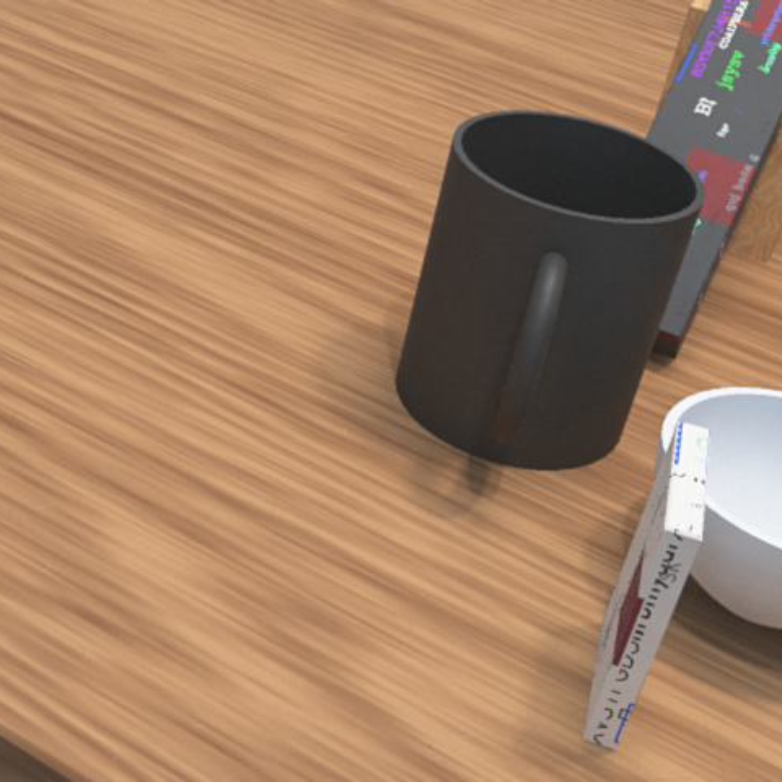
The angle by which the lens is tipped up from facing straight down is 58°.
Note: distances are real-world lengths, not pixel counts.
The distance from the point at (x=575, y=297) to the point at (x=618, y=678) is 5.6 inches.
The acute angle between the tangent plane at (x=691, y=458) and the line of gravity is 90°.
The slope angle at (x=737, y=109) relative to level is 41°.
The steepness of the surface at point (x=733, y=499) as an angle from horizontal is 48°.
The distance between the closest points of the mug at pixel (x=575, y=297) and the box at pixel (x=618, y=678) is 2.2 inches.
